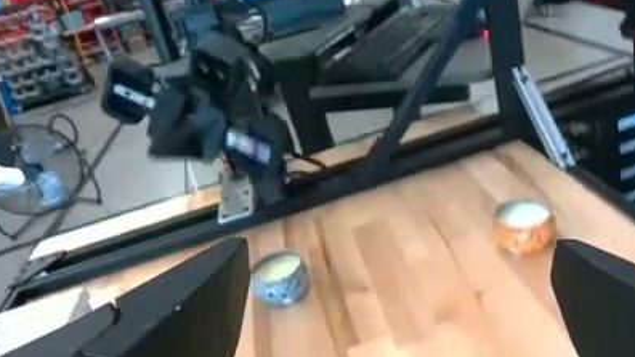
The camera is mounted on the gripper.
<question>How far does the point at (x=606, y=274) lie from the point of view of this shot? Reply in plain English.</question>
<answer>That's 8.4 centimetres.</answer>
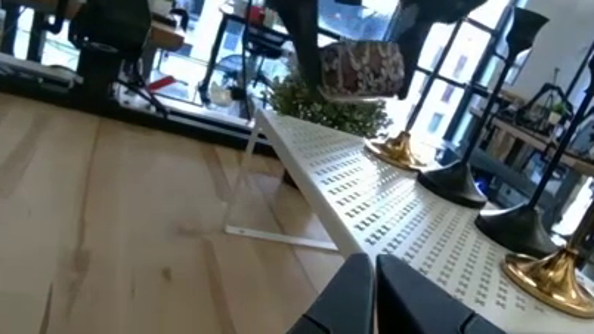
<question>How far does the point at (x=269, y=235) lie from the point of view of this shot? Reply in plain English.</question>
<answer>That's 53.3 centimetres.</answer>
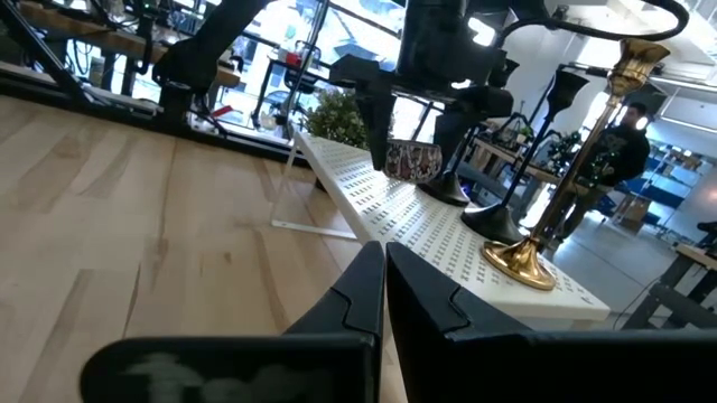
<question>How far does the point at (x=506, y=153) lie from the point of view of this shot? Reply in plain English.</question>
<answer>That's 245.8 centimetres.</answer>
